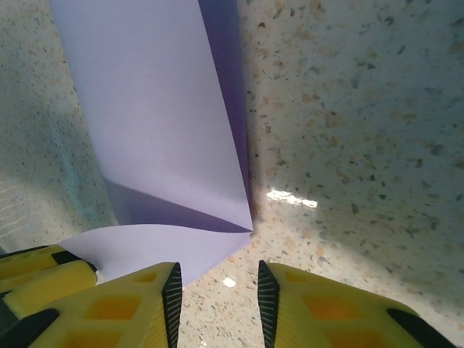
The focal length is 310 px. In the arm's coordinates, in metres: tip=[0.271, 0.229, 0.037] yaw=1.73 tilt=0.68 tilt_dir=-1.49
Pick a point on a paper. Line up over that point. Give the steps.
Paper: at (153, 114)
Going straight down, the gripper lands at: (270, 230)
Offset right in the image ≈ -0.057 m
Offset up in the image ≈ 0.037 m
Image right, in the arm's axes = (cos(yaw), sin(yaw)) = (cos(1.73), sin(1.73)) = (-0.159, 0.987)
Image up, in the arm's axes = (-sin(yaw), cos(yaw)) = (-0.987, -0.159)
Move = offset right × image right + offset up × image up = -0.057 × (-0.159, 0.987) + 0.037 × (-0.987, -0.159) = (-0.027, -0.062) m
Target = tip + move = (0.271, 0.229) + (-0.027, -0.062) = (0.244, 0.167) m
Length of the move = √((-0.027)² + (-0.062)²) = 0.068 m
Lined up before moving (within 0.02 m)? 0.068 ≥ 0.02, so no
